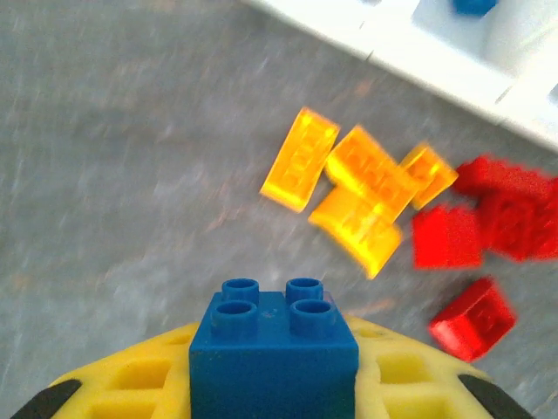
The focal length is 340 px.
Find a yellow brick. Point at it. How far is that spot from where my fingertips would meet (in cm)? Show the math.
Where the fingertips would meet: at (279, 337), depth ≈ 9.4 cm
Yellow brick: at (293, 176), depth ≈ 23.6 cm
Ahead = object depth − fingertip depth = 23.6 − 9.4 = 14.2 cm
Right of the fingertips ≈ 1.2 cm
Down from the fingertips ≈ -5.8 cm
Total distance = √(ahead² + right² + down²) = √(14.2² + 1.2² + (-5.8)²) = 15.4 cm
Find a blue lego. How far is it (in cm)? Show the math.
Pixel: (274, 355)
Opposite edges: (189, 348), (357, 348)
Apparent size = 357 − 189 = 168 px
Real size ≈ 3.3 cm
Distance from the camera = focal length × real size ÷ apparent size = 340 × 3.3 ÷ 168 = 6.7 cm
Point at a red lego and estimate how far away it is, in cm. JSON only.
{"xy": [477, 319], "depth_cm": 23.7}
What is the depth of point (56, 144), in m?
0.213
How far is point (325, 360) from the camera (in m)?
0.068
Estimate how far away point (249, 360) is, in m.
0.068
